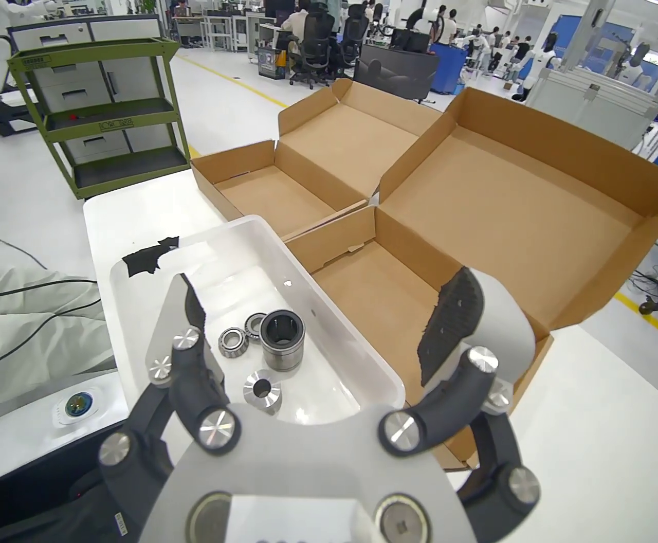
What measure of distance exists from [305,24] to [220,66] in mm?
1530

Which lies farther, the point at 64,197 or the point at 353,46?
the point at 353,46

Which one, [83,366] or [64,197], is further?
[64,197]

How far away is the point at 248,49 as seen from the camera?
3.952 metres

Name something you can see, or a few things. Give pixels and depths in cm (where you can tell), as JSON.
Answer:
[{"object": "disc", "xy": [262, 389], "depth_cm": 25.9}, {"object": "sleeve", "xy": [282, 340]}]

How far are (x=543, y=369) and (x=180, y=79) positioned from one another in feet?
14.049

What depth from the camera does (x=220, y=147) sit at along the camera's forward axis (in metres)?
1.891

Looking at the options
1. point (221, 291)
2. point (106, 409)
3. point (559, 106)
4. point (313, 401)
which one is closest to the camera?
point (313, 401)

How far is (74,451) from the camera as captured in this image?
415mm

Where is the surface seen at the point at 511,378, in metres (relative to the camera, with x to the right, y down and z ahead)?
(0.062, 0.038, 0.076)

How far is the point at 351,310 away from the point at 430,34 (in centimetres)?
391.9

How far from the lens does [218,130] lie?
82.48 inches

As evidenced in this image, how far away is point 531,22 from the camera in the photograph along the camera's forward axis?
3944 mm

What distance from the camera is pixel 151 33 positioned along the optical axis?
3.754ft

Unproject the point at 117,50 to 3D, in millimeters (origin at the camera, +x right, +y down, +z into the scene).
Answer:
(-885, -928, 969)

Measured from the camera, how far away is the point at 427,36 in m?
2.674

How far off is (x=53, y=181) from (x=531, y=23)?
289.23 inches

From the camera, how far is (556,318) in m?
0.287
